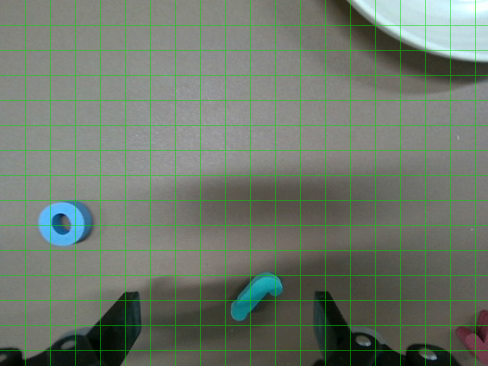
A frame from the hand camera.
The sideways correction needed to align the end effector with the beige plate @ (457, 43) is 4.4 inches to the right.
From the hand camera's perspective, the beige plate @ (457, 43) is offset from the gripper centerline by 5.2 inches up.
